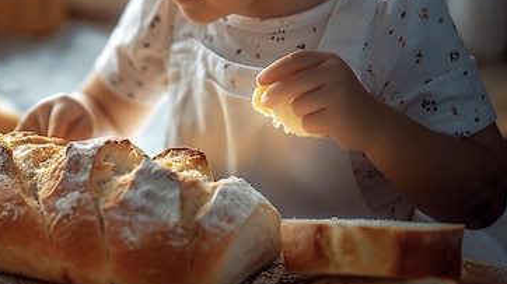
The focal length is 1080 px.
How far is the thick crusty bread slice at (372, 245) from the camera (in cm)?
85.7
